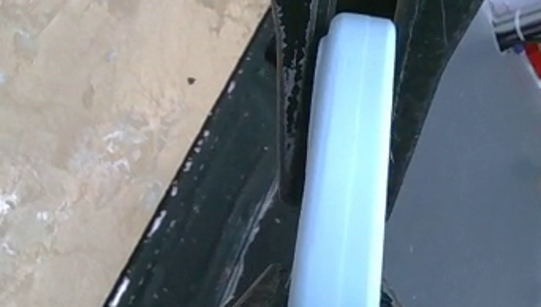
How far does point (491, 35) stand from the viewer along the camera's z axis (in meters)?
0.821

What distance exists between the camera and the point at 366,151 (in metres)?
0.102

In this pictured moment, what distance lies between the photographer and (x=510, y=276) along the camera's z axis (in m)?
0.718

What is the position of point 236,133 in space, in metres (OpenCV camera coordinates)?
(-0.021, -0.013, 0.452)

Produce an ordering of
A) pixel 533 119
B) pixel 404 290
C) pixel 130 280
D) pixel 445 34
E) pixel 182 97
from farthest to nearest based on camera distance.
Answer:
pixel 533 119 → pixel 404 290 → pixel 182 97 → pixel 130 280 → pixel 445 34

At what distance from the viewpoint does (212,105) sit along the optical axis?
44.5 centimetres

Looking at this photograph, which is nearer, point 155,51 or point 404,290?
point 155,51

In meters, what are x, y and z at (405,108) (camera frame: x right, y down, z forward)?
(0.026, -0.009, 0.130)

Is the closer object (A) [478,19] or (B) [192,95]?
(B) [192,95]

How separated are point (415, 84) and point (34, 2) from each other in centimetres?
28.8

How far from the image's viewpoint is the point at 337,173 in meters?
0.100

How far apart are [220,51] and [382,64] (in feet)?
1.182

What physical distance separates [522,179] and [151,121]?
547 millimetres

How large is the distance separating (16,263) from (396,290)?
0.314 meters

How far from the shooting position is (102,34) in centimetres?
39.4

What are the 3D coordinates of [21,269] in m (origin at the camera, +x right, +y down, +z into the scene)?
(-0.114, 0.054, 0.332)

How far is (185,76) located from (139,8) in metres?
0.048

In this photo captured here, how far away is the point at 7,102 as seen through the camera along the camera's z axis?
345 millimetres

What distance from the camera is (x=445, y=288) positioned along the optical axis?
607 millimetres

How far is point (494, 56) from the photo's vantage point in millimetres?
814

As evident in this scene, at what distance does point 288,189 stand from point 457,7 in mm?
53

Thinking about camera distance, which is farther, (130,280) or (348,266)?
(130,280)

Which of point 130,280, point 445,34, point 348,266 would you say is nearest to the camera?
point 348,266
